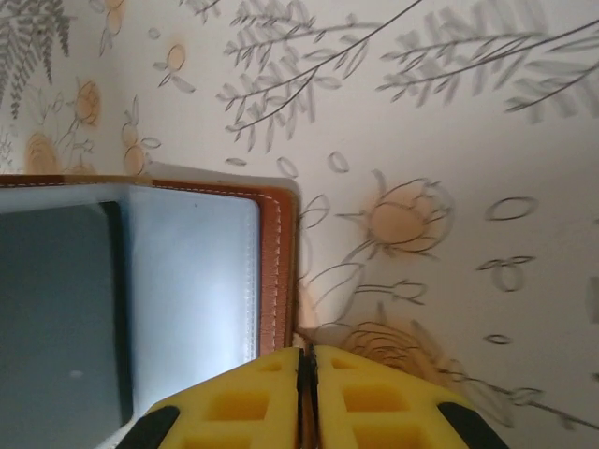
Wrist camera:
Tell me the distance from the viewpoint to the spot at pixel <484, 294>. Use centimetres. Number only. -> 7.7
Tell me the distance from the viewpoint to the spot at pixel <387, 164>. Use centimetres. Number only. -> 8.5
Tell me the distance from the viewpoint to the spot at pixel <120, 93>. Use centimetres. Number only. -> 13.8
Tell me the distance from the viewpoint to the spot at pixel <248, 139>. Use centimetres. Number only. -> 10.6
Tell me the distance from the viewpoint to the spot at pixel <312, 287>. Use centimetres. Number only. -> 10.0
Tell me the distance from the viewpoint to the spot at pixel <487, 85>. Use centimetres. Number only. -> 7.2
